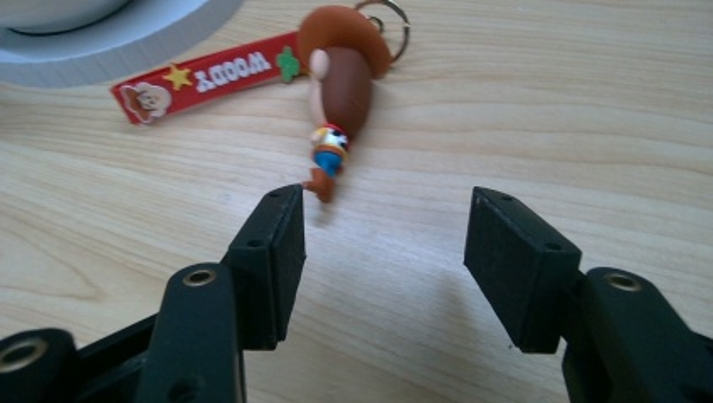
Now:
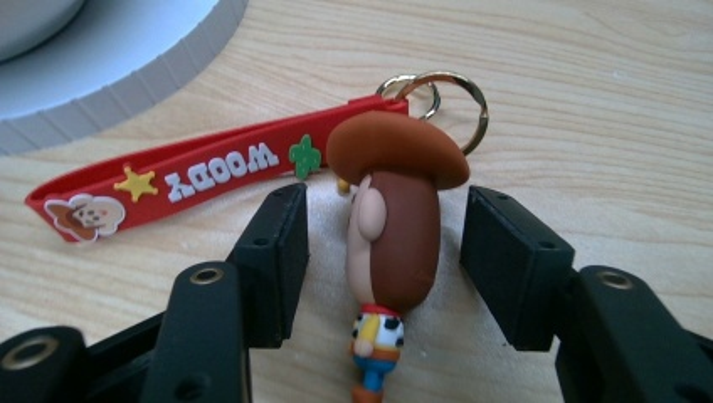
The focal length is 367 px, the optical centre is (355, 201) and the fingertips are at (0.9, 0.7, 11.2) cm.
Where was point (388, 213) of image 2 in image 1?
[331, 65]
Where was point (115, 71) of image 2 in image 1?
[161, 24]
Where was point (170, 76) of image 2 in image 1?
[198, 28]
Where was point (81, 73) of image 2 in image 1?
[139, 26]
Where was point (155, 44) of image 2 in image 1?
[187, 6]
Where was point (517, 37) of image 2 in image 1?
out of view
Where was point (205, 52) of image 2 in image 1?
[222, 14]
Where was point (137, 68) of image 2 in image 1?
[176, 19]
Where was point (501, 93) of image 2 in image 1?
[432, 25]
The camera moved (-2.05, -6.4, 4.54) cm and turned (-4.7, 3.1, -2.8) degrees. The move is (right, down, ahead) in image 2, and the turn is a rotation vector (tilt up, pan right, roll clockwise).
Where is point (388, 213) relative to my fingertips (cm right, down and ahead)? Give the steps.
In image 1: (331, 65)
Lens distortion: small
Without the rotation = (331, 65) rotated by (4.7, -3.1, 2.8) degrees = (317, 27)
Parallax in y = 27 - 213 = -186 px
Pixels from centre = 27 - 201 = -174 px
Depth = (focal length * move down - pixels from centre * move ahead) / parallax = (367 * (-6.4) - (-174) * 4.54) / (-186) = (-2348.8 - (-789.96)) / (-186) = -1558.84 / (-186) = 8.4 cm
Right of the camera = (x - centre x) * depth / focal length = (388 - 355) * 8.4 / 367 = 0.8 cm
Down from the camera = (y - centre y) * depth / focal length = (213 - 201) * 8.4 / 367 = 0.3 cm
From the fingertips = (right, down, depth) - fingertips = (0.8, 0.3, 8.4) - (0.9, 0.7, 11.2) = (-0.1, -0.4, -2.8) cm
Between the fingers? maybe
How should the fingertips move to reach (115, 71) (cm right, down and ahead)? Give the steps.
In image 1: (161, 24)
Lens distortion: small
Without the rotation = (161, 24) rotated by (4.7, -3.1, 2.8) degrees = (135, -32)
Parallax in y = -32 - 71 = -103 px
Pixels from centre = -32 - 201 = -233 px
Depth = (focal length * move down - pixels from centre * move ahead) / parallax = (367 * (-6.4) - (-233) * 4.54) / (-103) = (-2348.8 - (-1057.82)) / (-103) = -1290.98 / (-103) = 12.5 cm
Right of the camera = (x - centre x) * depth / focal length = (115 - 355) * 12.5 / 367 = -8.2 cm
Down from the camera = (y - centre y) * depth / focal length = (71 - 201) * 12.5 / 367 = -4.4 cm
From the fingertips = (right, down, depth) - fingertips = (-8.2, -4.4, 12.5) - (0.9, 0.7, 11.2) = (-9.1, -5.1, 1.3) cm
Between the fingers? no
